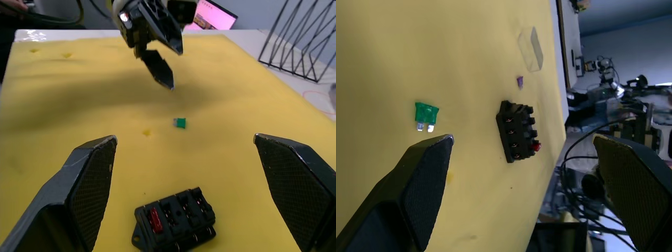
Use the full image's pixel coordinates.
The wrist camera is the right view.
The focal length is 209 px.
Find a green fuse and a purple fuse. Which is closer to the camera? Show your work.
Green fuse: pixel (425, 114), depth ≈ 14.3 cm
Purple fuse: pixel (519, 82), depth ≈ 31.1 cm
Depths: 14.3 < 31.1
Closer: green fuse
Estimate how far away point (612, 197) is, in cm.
8.6
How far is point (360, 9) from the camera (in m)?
0.116
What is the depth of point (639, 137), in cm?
29.6
